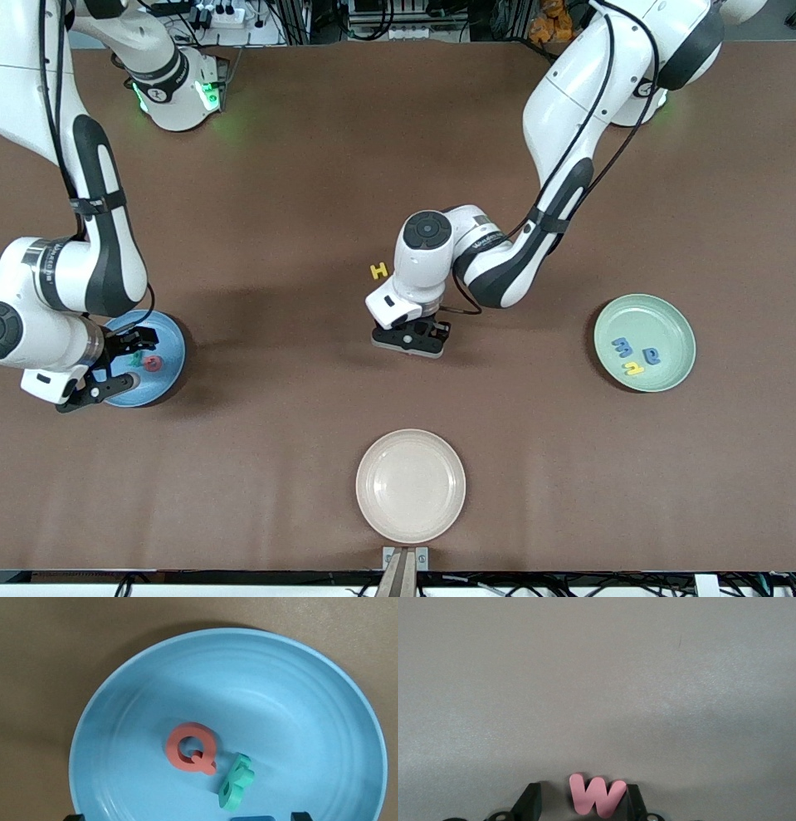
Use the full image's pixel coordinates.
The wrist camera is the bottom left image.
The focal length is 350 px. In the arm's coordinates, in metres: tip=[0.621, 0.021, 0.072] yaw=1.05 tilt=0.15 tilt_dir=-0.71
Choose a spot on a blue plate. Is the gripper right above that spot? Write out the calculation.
Blue plate: pixel (327, 708)
Spot straight below the gripper: (197, 756)
Gap right in the image ≈ 0.083 m
Gap up in the image ≈ 0.033 m
Image right, in the arm's axes = (cos(yaw), sin(yaw)) = (cos(1.05), sin(1.05)) = (0.498, 0.867)
Image up, in the arm's axes = (-sin(yaw), cos(yaw)) = (-0.867, 0.498)
Move = gap right × image right + gap up × image up = 0.083 × (0.498, 0.867) + 0.033 × (-0.867, 0.498) = (0.013, 0.088) m
New position = tip + move = (0.621, 0.021) + (0.013, 0.088) = (0.634, 0.109) m
Length of the move = √(0.013² + 0.088²) = 0.089 m
Lined up (within 0.02 m)? 0.089 ≥ 0.02, so no
